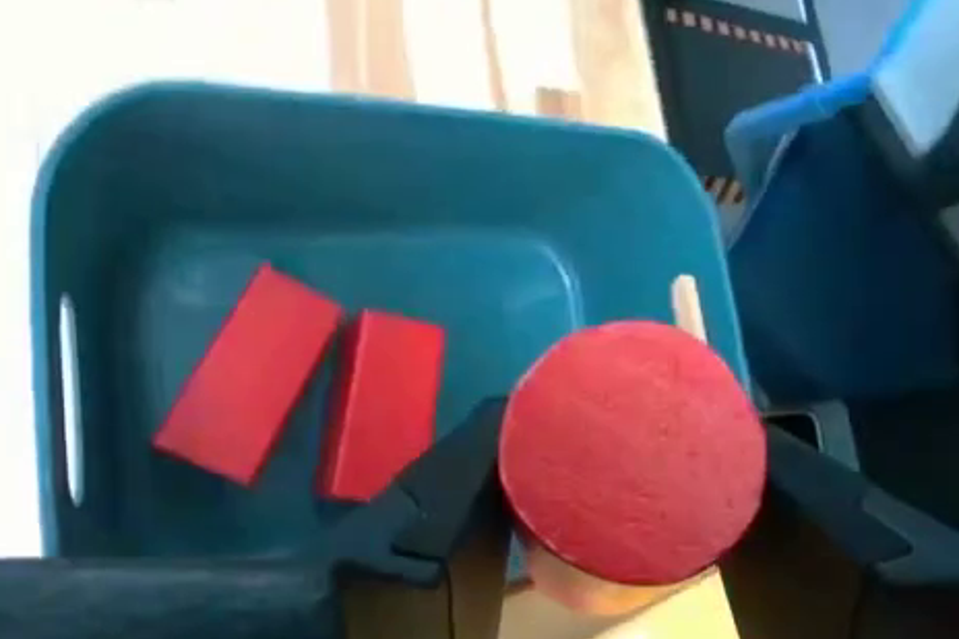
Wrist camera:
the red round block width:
29 millimeters
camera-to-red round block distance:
74 millimeters
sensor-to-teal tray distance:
163 millimeters
